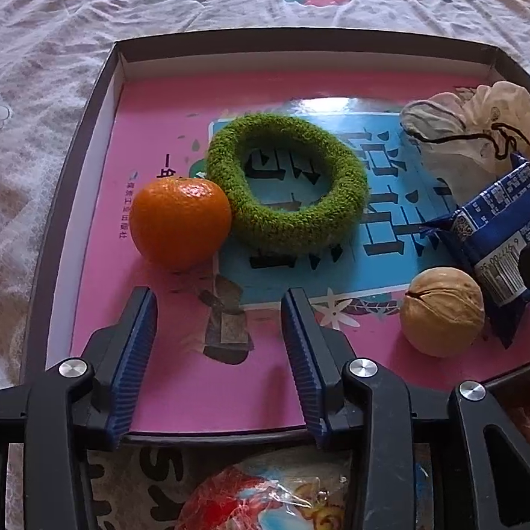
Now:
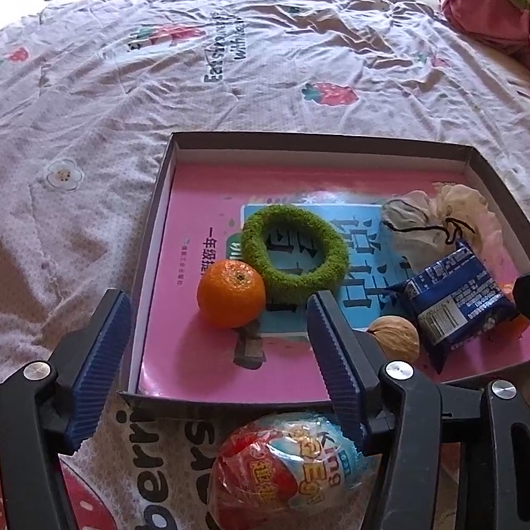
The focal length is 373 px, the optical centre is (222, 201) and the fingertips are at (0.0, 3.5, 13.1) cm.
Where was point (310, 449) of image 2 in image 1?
[331, 527]
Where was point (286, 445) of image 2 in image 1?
[289, 524]
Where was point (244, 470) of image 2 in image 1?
out of view
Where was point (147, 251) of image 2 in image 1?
[70, 194]
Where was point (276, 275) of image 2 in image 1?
[260, 213]
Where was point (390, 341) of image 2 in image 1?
[447, 309]
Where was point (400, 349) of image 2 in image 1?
[462, 321]
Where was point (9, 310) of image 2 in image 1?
out of view
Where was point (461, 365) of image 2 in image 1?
out of view
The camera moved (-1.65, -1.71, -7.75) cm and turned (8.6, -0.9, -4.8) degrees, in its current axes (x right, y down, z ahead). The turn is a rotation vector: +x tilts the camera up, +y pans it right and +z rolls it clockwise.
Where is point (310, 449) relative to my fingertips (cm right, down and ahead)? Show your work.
In image 1: (331, 527)
Lens distortion: too large to triangulate
Depth ~ 12.3 cm
Right of the camera ~ 3.5 cm
Down from the camera ~ 10.0 cm
From the fingertips = (right, down, depth) - fingertips = (3.5, 10.0, 12.3) - (0.0, 3.5, 13.1) = (3.5, 6.5, -0.8) cm
Between the fingers? no
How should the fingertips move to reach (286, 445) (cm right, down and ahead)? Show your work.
In image 1: (289, 524)
Lens distortion: too large to triangulate
Depth ~ 12.5 cm
Right of the camera ~ 2.6 cm
Down from the camera ~ 9.9 cm
From the fingertips = (right, down, depth) - fingertips = (2.6, 9.9, 12.5) - (0.0, 3.5, 13.1) = (2.6, 6.4, -0.6) cm
Between the fingers? no
